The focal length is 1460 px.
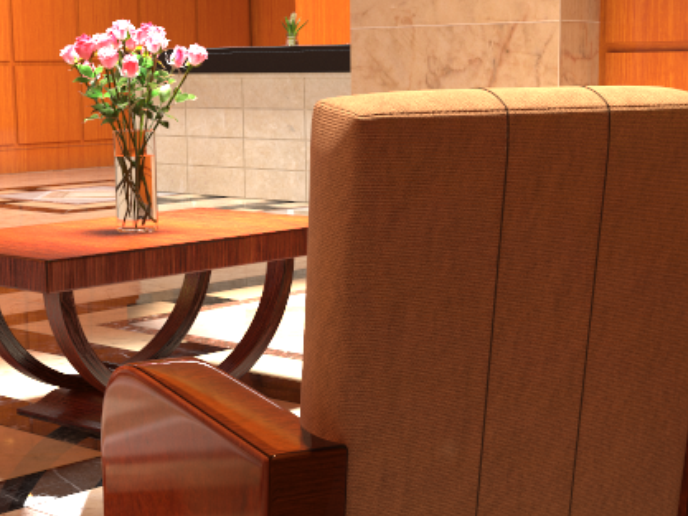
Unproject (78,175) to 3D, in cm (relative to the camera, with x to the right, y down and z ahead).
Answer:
(-254, -78, 1401)

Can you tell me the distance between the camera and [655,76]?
6970 millimetres

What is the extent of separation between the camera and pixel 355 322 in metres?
1.64

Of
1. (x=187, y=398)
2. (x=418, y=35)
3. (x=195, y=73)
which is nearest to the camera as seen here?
(x=187, y=398)

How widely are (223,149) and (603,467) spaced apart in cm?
969

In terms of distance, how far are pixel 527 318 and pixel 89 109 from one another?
13601 mm

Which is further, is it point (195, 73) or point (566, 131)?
point (195, 73)

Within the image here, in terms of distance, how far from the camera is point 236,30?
53.8 ft

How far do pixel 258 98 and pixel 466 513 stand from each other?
9476 millimetres

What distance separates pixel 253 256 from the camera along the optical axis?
410 centimetres

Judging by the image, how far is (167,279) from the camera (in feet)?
23.0

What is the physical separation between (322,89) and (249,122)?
31.5 inches

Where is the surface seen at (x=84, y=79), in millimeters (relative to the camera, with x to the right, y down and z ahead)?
(-722, -496, 4102)

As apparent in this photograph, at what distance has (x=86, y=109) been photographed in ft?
49.0

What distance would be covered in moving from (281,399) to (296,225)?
21.2 inches

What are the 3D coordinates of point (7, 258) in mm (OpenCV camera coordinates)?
(-848, 1, 3685)

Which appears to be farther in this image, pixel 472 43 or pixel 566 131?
pixel 472 43

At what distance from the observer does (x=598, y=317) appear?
70.9 inches

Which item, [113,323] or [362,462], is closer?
[362,462]

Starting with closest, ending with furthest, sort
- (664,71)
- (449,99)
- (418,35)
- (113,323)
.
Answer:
(449,99), (113,323), (664,71), (418,35)

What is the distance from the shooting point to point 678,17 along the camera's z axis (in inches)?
270

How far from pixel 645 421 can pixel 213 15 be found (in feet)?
48.0

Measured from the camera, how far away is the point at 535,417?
179 cm
